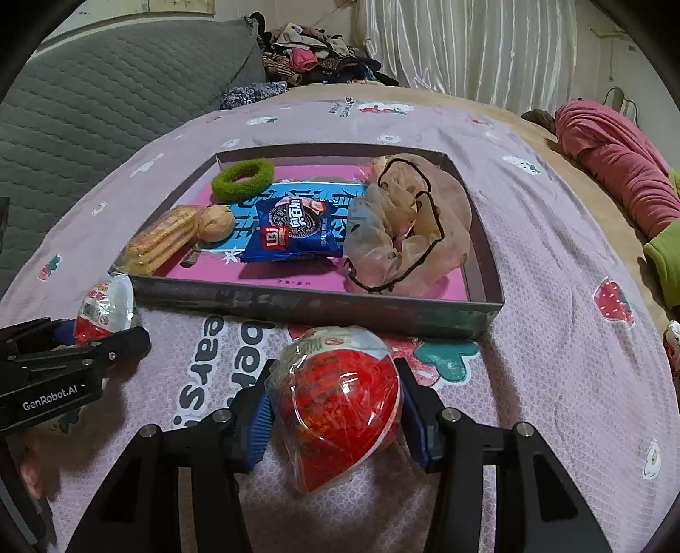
> Ranking the surface at column 502, row 173 and the surface at column 358, row 391 by distance from the camera, which comes out farther?
The surface at column 502, row 173
> Tell me how much more distant the surface at column 390, row 151 is than the surface at column 516, row 274. I need it in inches.
3.9 inches
> Give me the depth of the surface at column 288, row 397. I need it in inches.
3.2 inches
> Please tell me the depth of the surface at column 219, row 246 as seen from the camera. I need it in inches.
8.4 inches
> Judging from the image, how far is the surface at column 516, row 274 from the surface at column 390, row 151 in inches?
7.9 inches
> How far is the surface at column 260, row 510 from where the picture was taken in inches?
3.4 inches
> Please determine how far apart the surface at column 358, row 391 and the surface at column 502, row 173 are. I need it in inches.
14.8 inches
